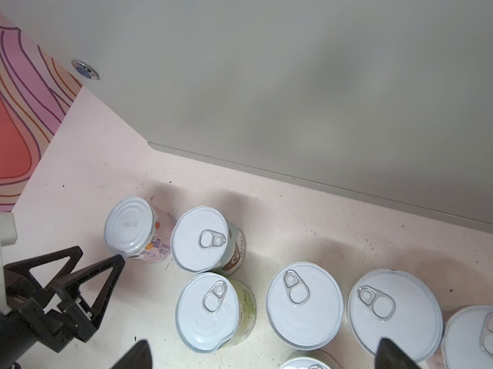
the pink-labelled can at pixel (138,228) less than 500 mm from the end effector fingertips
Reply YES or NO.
YES.
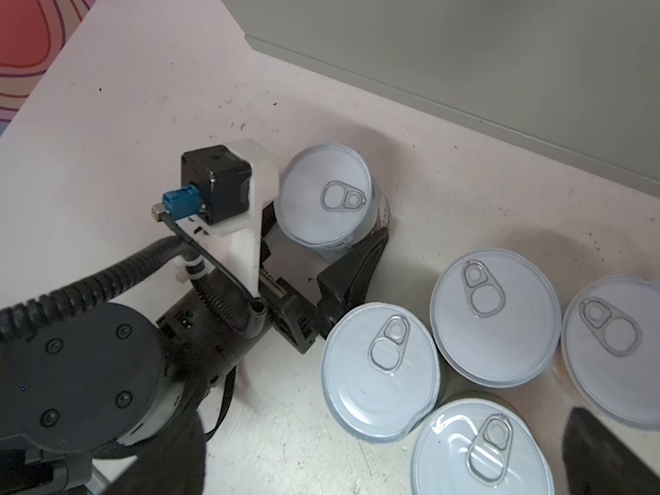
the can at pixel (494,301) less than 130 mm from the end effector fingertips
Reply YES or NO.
NO.
